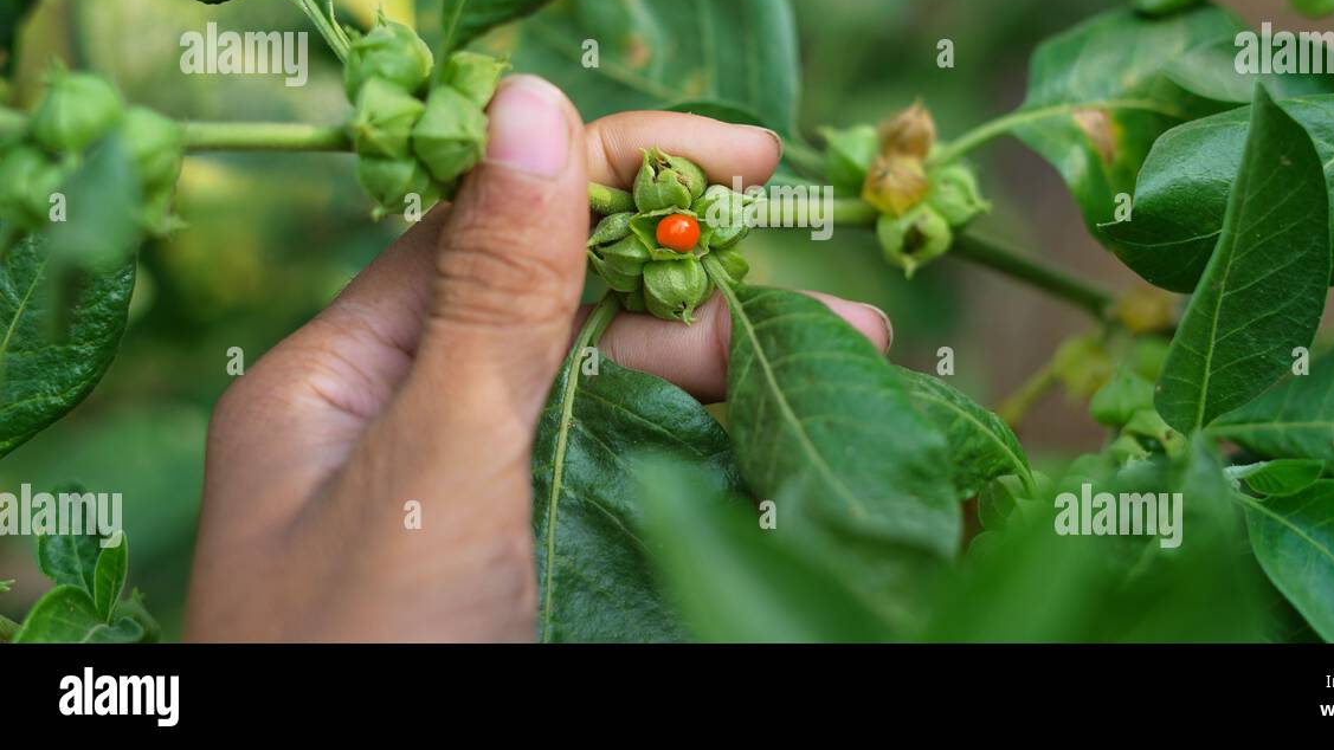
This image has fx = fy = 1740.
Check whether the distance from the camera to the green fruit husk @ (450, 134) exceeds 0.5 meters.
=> No
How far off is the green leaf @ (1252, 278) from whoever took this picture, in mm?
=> I'd say 303 millimeters.
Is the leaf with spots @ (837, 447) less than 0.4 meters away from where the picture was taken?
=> Yes
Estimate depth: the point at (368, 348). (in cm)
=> The depth is 33.4 centimeters.
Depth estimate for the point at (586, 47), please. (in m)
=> The depth is 0.416 meters.
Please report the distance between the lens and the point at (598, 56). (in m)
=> 0.419 meters or so.
